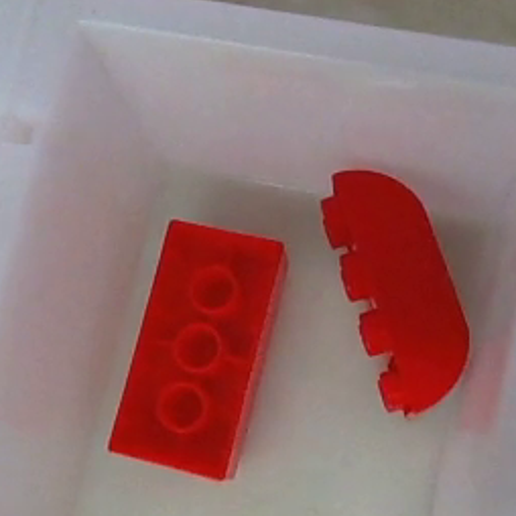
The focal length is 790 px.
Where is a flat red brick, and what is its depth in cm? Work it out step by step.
Position in the image: (198, 350)
Edges: (169, 466), (233, 231)
Size in the image = √((233 − 169)² + (466 − 231)²) = 244 px
Real size ≈ 6.4 cm
Depth = focal length × real size / size in the image = 790 × 6.4 / 244 = 20.7 cm
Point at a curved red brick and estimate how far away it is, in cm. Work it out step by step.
Position in the image: (399, 289)
Edges: (360, 169), (438, 402)
Size in the image = √((438 − 360)² + (402 − 169)²) = 246 px
Real size ≈ 6.1 cm
Depth = focal length × real size / size in the image = 790 × 6.1 / 246 = 19.6 cm
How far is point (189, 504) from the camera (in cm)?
22.4
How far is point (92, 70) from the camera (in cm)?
17.7
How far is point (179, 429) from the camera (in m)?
0.21
